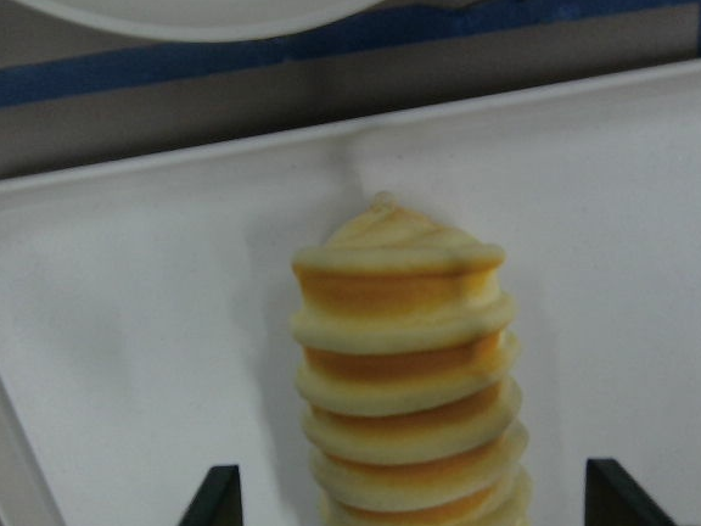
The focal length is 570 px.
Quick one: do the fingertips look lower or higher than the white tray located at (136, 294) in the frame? lower
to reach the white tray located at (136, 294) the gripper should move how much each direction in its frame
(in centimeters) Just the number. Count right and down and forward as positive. [-8, -5, +2]
